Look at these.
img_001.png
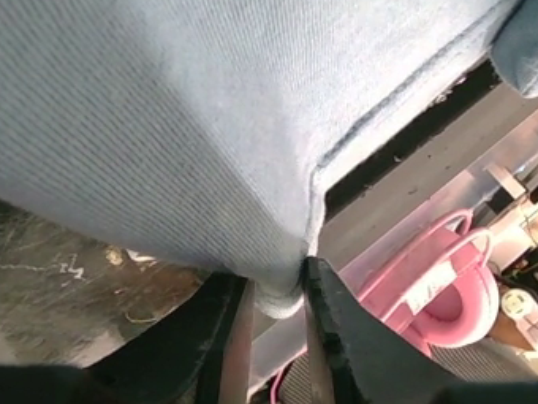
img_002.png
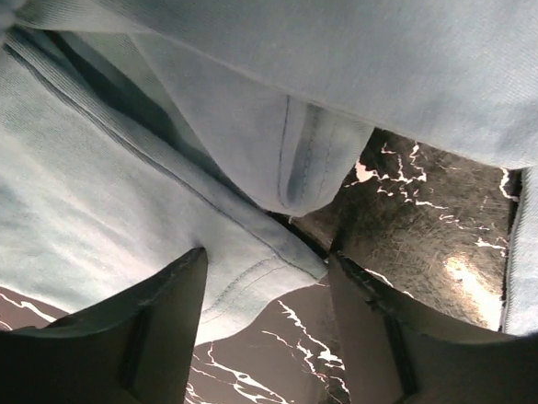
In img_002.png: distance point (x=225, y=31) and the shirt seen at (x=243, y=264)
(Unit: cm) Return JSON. {"value_cm": 9.2}
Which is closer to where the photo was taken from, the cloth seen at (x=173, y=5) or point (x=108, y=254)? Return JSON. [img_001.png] {"value": "cloth seen at (x=173, y=5)"}
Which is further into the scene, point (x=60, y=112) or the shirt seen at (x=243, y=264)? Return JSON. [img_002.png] {"value": "shirt seen at (x=243, y=264)"}
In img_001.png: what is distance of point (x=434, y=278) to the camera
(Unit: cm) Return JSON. {"value_cm": 44.9}
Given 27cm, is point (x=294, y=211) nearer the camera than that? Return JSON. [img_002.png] {"value": true}
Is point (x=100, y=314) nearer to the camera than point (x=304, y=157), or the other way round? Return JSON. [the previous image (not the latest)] {"value": "point (x=304, y=157)"}
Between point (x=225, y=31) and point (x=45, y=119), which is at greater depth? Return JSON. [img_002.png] {"value": "point (x=45, y=119)"}
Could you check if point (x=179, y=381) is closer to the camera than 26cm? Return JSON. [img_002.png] {"value": true}
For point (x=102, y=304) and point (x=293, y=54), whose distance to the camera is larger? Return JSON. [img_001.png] {"value": "point (x=102, y=304)"}
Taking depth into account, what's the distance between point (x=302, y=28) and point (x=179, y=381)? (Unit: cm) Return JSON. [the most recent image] {"value_cm": 10.6}
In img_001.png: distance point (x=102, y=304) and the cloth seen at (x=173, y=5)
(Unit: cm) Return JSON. {"value_cm": 9.9}
